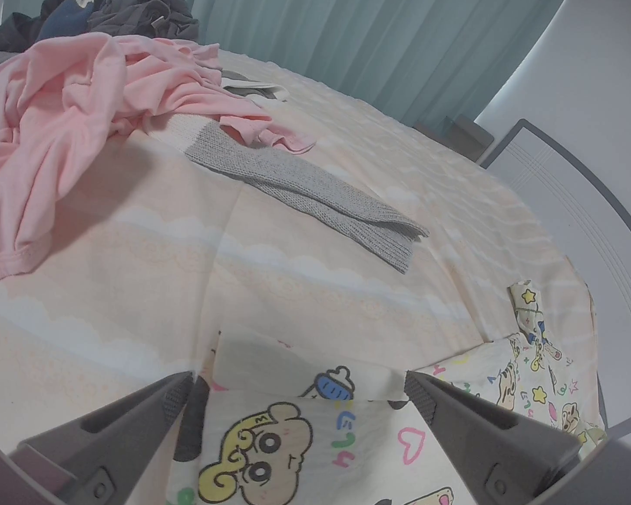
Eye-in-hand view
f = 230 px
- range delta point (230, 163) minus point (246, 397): 9.1 centimetres
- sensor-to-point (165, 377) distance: 6.8 centimetres
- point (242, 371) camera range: 8.8 centimetres
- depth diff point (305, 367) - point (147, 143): -5.2 centimetres
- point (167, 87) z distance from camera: 15.5 centimetres
